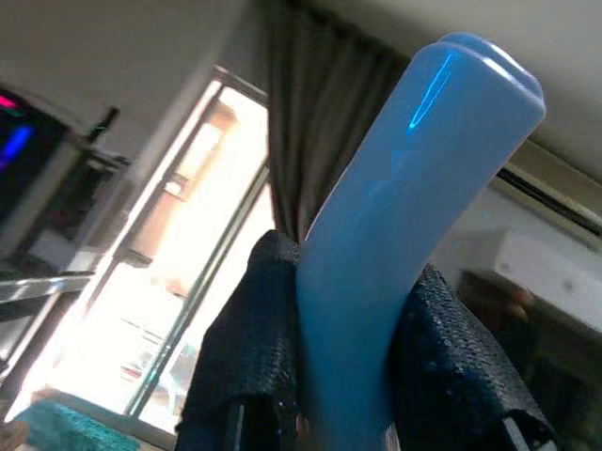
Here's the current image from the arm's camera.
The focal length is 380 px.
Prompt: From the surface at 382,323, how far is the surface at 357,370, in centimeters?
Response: 1.0 cm

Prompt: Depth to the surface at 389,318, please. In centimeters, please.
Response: 6.8 cm

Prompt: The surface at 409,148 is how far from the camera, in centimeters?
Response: 6.4 cm

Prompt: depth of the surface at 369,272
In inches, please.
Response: 2.6 in

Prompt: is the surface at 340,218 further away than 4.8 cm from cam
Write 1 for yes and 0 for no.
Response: 1

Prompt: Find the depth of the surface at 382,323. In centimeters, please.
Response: 6.8 cm

